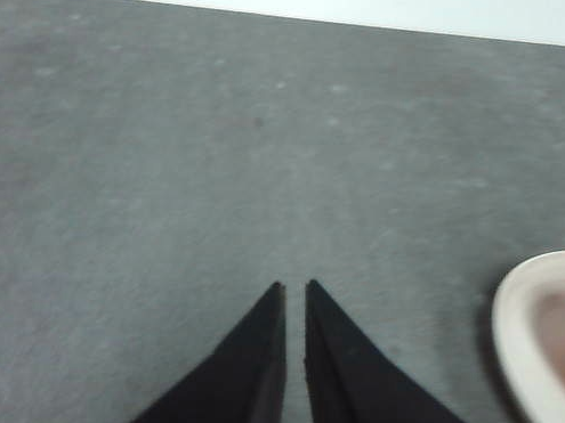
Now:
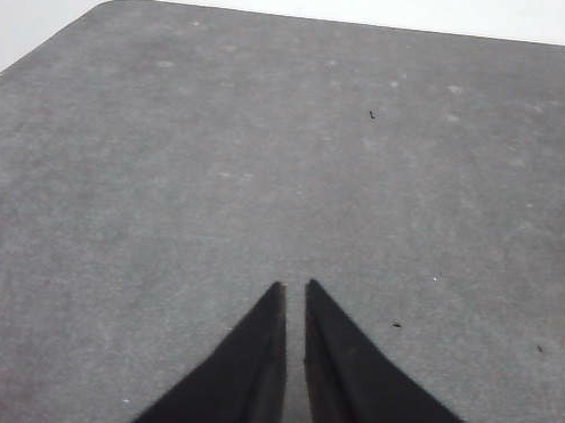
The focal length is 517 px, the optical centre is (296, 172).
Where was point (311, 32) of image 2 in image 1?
[199, 25]
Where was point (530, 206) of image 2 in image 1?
[395, 211]
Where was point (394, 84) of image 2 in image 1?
[280, 86]
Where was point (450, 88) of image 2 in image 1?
[332, 87]
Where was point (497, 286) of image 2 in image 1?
[362, 295]
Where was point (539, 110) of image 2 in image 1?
[409, 107]
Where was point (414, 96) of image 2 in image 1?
[299, 98]
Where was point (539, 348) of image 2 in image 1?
[394, 349]
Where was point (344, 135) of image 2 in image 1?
[232, 147]
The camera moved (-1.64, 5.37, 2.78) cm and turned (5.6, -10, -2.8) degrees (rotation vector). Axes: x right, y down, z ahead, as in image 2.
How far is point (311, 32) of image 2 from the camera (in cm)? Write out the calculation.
In image 1: (199, 25)
Lens distortion: small
With the camera's turn undone = (199, 25) rotated by (-5.6, 10, 2.8) degrees = (297, 78)
Parallax in y = 78 - 32 = 46 px
Pixels from centre = 78 - 172 = -94 px
Depth = (focal length * move down - pixels from centre * move ahead) / parallax = (517 * 5.37 - (-94) * 2.78) / 46 = (2776.29 - (-261.32)) / 46 = 3037.61 / 46 = 66.0 cm
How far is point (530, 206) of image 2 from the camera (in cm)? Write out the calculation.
In image 1: (395, 211)
Lens distortion: small
With the camera's turn undone = (395, 211) rotated by (-5.6, 10, 2.8) degrees = (491, 273)
Parallax in y = 273 - 206 = 67 px
Pixels from centre = 273 - 172 = 101 px
Depth = (focal length * move down - pixels from centre * move ahead) / parallax = (517 * 5.37 - 101 * 2.78) / 67 = (2776.29 - 280.78) / 67 = 2495.51 / 67 = 37.2 cm
